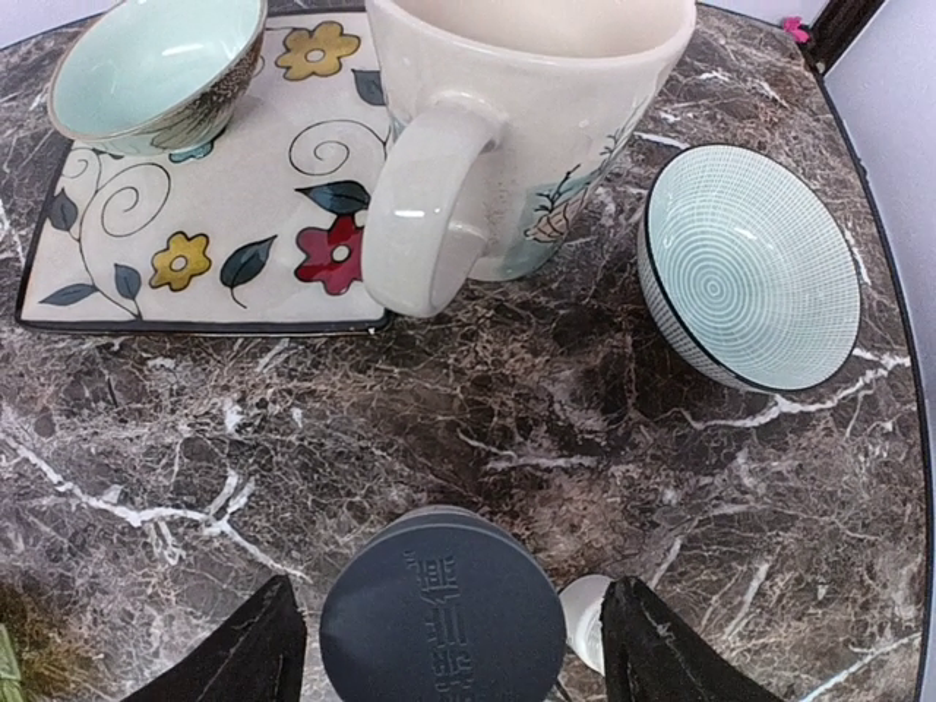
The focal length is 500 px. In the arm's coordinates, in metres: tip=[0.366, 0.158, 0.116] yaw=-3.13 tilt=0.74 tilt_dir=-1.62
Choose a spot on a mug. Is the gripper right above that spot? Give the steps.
Mug: at (518, 98)
Where the gripper would land: (455, 606)
Error right in the image ≈ 0.014 m
Error up in the image ≈ 0.107 m
Image right, in the arm's axes = (cos(yaw), sin(yaw)) = (cos(-3.13), sin(-3.13)) = (-1.000, -0.012)
Image up, in the arm's axes = (-sin(yaw), cos(yaw)) = (0.012, -1.000)
Move = error right * image right + error up * image up = 0.014 * (-1.000, -0.012) + 0.107 * (0.012, -1.000) = (-0.013, -0.107) m
Goal = tip + move = (0.366, 0.158) + (-0.013, -0.107) = (0.353, 0.051) m
Length of the move = sqrt((-0.013)^2 + (-0.107)^2) = 0.108 m
Lined up (within 0.02 m)? 0.108 >= 0.02, so no
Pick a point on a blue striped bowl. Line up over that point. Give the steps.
Blue striped bowl: at (749, 277)
Where the gripper would land: (455, 606)
Error right in the image ≈ 0.146 m
Error up in the image ≈ 0.117 m
Image right, in the arm's axes = (cos(yaw), sin(yaw)) = (cos(-3.13), sin(-3.13)) = (-1.000, -0.012)
Image up, in the arm's axes = (-sin(yaw), cos(yaw)) = (0.012, -1.000)
Move = error right * image right + error up * image up = 0.146 * (-1.000, -0.012) + 0.117 * (0.012, -1.000) = (-0.145, -0.119) m
Goal = tip + move = (0.366, 0.158) + (-0.145, -0.119) = (0.221, 0.039) m
Length of the move = sqrt((-0.145)^2 + (-0.119)^2) = 0.188 m
Lined up to begin with (within 0.02 m)? 0.188 >= 0.02, so no
